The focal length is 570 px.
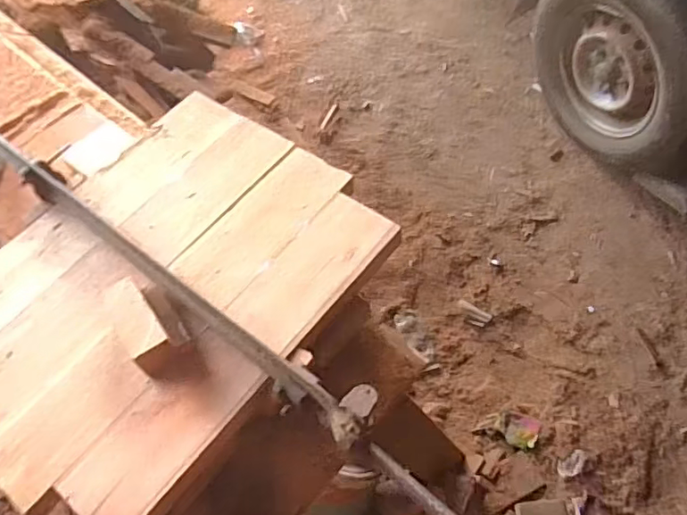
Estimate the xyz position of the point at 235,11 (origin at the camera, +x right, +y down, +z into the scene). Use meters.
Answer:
(-0.432, -0.979, 2.289)

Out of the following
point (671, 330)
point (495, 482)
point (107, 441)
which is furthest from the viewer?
point (671, 330)

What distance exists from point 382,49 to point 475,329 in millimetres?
1155

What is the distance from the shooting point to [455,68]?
2.112 m

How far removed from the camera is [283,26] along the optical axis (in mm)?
2242

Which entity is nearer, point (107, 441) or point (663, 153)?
point (107, 441)

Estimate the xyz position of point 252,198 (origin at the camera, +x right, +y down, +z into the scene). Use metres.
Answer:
(-0.131, -0.084, 0.817)

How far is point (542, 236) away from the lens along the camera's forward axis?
1804 mm

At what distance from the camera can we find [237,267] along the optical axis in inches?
29.68

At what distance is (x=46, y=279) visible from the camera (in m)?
0.770

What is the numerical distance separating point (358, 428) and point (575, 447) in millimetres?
1113

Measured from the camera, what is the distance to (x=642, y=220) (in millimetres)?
1796

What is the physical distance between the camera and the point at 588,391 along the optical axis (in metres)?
1.541

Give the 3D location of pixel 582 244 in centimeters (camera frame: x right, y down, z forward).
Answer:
(74.8, -4.0, 177.3)

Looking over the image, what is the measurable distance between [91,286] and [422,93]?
1590 millimetres

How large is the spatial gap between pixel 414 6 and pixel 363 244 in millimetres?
1772

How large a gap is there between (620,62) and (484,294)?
753 mm

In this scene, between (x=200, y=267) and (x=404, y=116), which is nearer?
(x=200, y=267)

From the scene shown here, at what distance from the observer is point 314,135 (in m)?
2.062

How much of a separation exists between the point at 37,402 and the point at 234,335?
25.3 cm

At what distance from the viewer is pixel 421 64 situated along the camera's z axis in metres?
2.140

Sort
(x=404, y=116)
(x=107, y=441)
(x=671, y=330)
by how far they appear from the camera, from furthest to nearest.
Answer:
(x=404, y=116), (x=671, y=330), (x=107, y=441)
